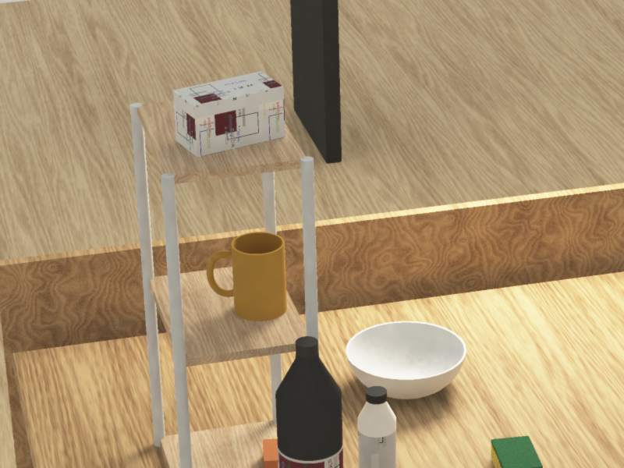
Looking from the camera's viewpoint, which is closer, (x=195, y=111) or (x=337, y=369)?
(x=195, y=111)

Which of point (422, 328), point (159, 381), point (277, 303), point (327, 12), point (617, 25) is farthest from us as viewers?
point (617, 25)

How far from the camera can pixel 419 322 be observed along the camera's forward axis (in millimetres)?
3180

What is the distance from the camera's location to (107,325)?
3326mm

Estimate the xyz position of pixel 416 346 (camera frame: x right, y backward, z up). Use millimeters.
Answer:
(167, -3182, -180)

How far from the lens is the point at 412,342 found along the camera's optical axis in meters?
3.185

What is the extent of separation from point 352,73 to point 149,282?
365.8 cm

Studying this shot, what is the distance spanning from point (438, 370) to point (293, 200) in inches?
97.05

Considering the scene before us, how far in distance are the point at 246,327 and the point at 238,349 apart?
62 millimetres

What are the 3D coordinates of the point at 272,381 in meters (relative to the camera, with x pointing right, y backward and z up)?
(-0.059, -2.987, -0.221)

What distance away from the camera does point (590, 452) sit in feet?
9.630

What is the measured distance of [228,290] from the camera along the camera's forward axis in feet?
9.068

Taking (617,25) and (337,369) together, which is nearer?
(337,369)

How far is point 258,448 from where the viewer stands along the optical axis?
2949 mm

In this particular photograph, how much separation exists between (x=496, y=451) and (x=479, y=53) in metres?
3.827

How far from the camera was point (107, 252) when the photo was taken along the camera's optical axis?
10.730 ft

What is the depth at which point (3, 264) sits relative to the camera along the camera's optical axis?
10.628ft
